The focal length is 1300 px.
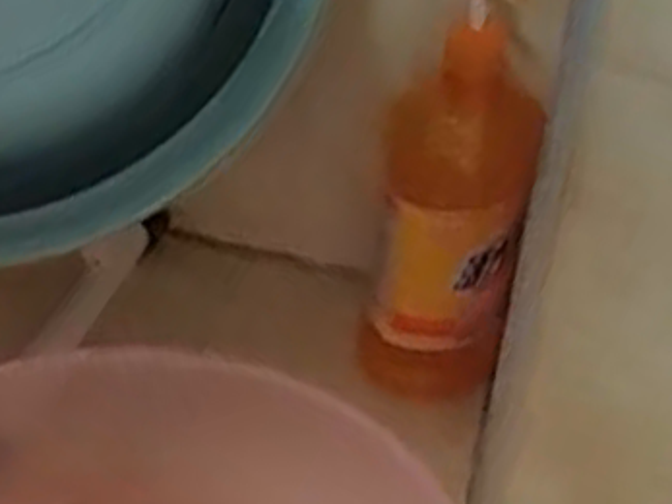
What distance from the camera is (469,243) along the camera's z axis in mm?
780

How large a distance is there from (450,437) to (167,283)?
25.8cm

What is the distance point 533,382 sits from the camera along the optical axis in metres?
0.704

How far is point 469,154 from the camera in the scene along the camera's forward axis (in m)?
0.771

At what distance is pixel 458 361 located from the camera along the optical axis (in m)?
0.822

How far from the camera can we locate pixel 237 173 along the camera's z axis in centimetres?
89.4

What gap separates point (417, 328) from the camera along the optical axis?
80.6 cm

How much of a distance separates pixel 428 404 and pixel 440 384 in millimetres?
22

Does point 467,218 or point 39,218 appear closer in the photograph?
point 39,218

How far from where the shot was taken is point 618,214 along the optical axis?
603 mm

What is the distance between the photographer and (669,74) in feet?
1.966

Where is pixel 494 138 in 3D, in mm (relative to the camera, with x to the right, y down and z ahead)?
(92, -66, 753)

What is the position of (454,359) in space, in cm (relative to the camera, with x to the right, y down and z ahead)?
(7.5, 6.8, 82.1)

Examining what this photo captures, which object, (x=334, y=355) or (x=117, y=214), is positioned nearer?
(x=117, y=214)

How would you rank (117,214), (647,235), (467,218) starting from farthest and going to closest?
(467,218) → (117,214) → (647,235)

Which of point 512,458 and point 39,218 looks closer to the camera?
point 39,218

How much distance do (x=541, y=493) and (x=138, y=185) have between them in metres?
0.285

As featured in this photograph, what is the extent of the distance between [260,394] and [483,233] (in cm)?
18.0

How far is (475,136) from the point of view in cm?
76.2

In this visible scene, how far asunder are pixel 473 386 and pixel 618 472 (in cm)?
14.1

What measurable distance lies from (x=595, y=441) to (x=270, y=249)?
0.305 meters

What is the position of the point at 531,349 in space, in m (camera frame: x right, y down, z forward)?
(0.102, 0.051, 0.675)

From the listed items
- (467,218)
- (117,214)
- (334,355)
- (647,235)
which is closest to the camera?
(647,235)
